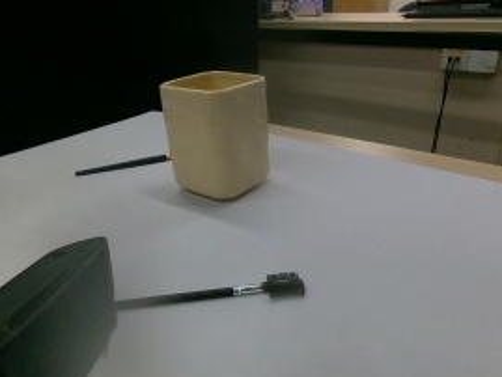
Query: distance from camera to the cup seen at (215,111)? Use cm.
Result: 35.8 cm.
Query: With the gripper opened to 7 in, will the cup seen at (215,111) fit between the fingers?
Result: Yes.
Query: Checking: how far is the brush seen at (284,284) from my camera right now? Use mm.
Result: 286 mm.
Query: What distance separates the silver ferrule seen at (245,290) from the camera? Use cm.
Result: 28.7 cm.
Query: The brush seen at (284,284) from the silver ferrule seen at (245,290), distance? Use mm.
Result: 28 mm.
